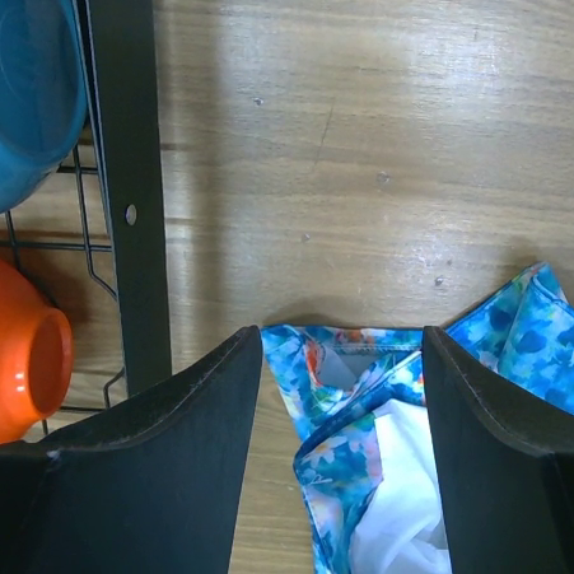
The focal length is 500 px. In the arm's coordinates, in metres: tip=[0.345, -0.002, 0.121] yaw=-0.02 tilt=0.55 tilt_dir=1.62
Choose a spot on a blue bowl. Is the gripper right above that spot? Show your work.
Blue bowl: at (18, 97)
Spot straight below the gripper: (356, 244)
Error right in the image ≈ -0.102 m
Error up in the image ≈ 0.070 m
Image right, in the arm's axes = (cos(yaw), sin(yaw)) = (cos(-0.02), sin(-0.02)) = (1.000, -0.020)
Image up, in the arm's axes = (-sin(yaw), cos(yaw)) = (0.020, 1.000)
Move = error right × image right + error up × image up = -0.102 × (1.000, -0.020) + 0.070 × (0.020, 1.000) = (-0.101, 0.072) m
New position = tip + move = (0.345, -0.002) + (-0.101, 0.072) = (0.244, 0.070) m
Distance to move = √((-0.101)² + 0.072²) = 0.124 m
Lined up (within 0.02 m)? 0.124 ≥ 0.02, so no
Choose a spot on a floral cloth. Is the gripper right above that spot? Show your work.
Floral cloth: at (525, 332)
Spot straight below the gripper: (356, 244)
Error right in the image ≈ 0.077 m
Error up in the image ≈ -0.031 m
Image right, in the arm's axes = (cos(yaw), sin(yaw)) = (cos(-0.02), sin(-0.02)) = (1.000, -0.020)
Image up, in the arm's axes = (-sin(yaw), cos(yaw)) = (0.020, 1.000)
Move = error right × image right + error up × image up = 0.077 × (1.000, -0.020) + (-0.031) × (0.020, 1.000) = (0.076, -0.033) m
New position = tip + move = (0.345, -0.002) + (0.076, -0.033) = (0.421, -0.035) m
Distance to move = √(0.076² + (-0.033)²) = 0.083 m
Lined up (within 0.02 m)? 0.083 ≥ 0.02, so no
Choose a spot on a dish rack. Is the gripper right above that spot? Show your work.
Dish rack: at (115, 21)
Spot straight below the gripper: (356, 244)
Error right in the image ≈ -0.079 m
Error up in the image ≈ 0.094 m
Image right, in the arm's axes = (cos(yaw), sin(yaw)) = (cos(-0.02), sin(-0.02)) = (1.000, -0.020)
Image up, in the arm's axes = (-sin(yaw), cos(yaw)) = (0.020, 1.000)
Move = error right × image right + error up × image up = -0.079 × (1.000, -0.020) + 0.094 × (0.020, 1.000) = (-0.077, 0.096) m
New position = tip + move = (0.345, -0.002) + (-0.077, 0.096) = (0.268, 0.094) m
Distance to move = √((-0.077)² + 0.096²) = 0.123 m
Lined up (within 0.02 m)? 0.123 ≥ 0.02, so no
